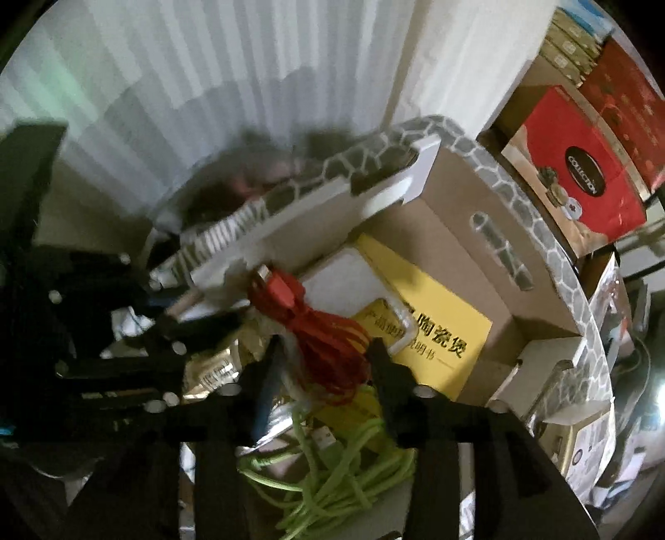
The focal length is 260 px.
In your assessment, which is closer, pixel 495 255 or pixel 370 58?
pixel 495 255

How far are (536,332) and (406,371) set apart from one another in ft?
0.479

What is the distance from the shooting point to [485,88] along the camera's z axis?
0.256 meters

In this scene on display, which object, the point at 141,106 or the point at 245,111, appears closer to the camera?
the point at 141,106

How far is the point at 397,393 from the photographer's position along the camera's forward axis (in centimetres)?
8.0

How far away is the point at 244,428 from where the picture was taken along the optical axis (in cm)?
6.8

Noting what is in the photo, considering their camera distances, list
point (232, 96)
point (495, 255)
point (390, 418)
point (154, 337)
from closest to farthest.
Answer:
point (390, 418) → point (154, 337) → point (495, 255) → point (232, 96)

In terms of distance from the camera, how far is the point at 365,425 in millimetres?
125

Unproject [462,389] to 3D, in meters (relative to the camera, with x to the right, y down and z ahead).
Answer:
(0.097, 0.082, 0.152)

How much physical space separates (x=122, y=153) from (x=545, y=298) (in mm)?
477

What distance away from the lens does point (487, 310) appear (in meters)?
0.168

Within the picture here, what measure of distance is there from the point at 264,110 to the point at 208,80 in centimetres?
10.7

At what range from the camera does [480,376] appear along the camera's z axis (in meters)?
0.155

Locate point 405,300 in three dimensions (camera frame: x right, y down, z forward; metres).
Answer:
(0.052, 0.016, 0.166)

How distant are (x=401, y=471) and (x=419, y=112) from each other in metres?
0.360

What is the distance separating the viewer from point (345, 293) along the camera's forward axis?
0.544ft

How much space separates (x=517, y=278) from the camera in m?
0.149
